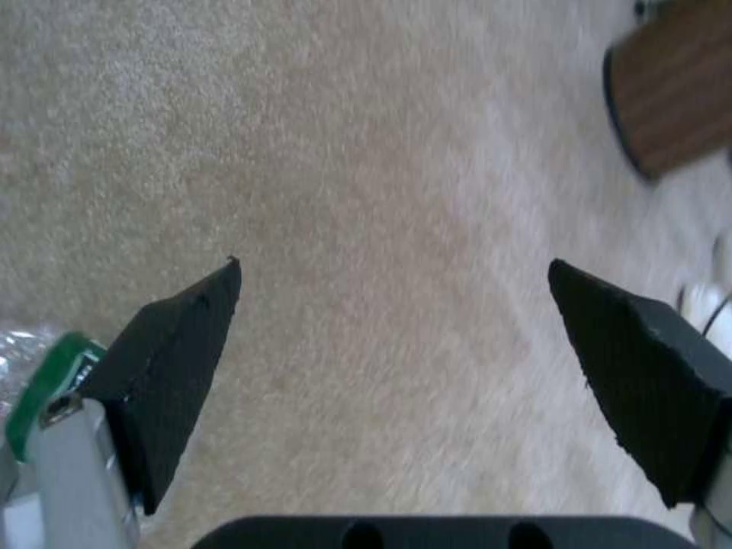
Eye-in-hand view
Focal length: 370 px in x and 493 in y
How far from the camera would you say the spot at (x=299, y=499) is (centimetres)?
29.8
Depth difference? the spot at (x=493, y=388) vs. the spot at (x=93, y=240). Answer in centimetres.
16.8
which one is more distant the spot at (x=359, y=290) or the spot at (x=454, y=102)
spot at (x=454, y=102)
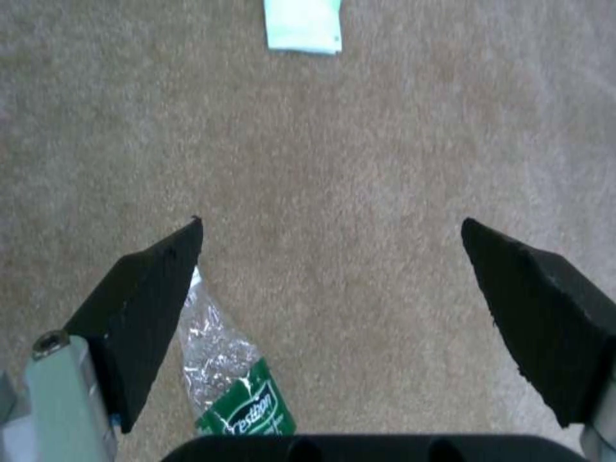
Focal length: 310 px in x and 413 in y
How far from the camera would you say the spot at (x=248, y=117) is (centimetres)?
32.4
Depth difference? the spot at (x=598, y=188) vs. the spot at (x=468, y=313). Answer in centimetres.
12.6
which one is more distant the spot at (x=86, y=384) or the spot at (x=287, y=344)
spot at (x=287, y=344)
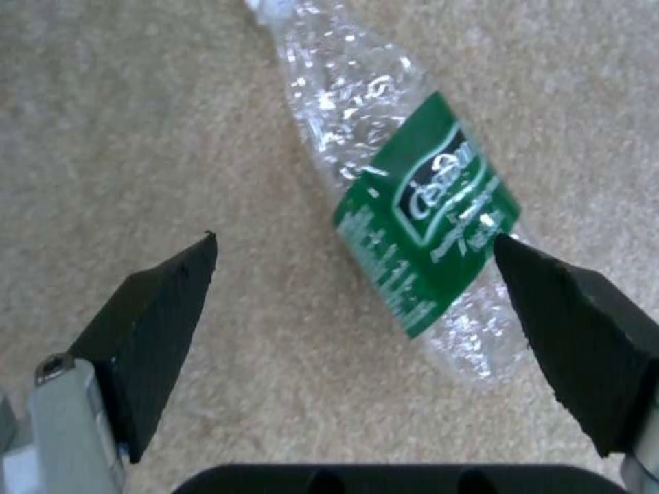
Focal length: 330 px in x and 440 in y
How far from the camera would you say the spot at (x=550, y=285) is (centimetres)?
9.4
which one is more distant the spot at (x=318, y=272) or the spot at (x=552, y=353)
spot at (x=318, y=272)
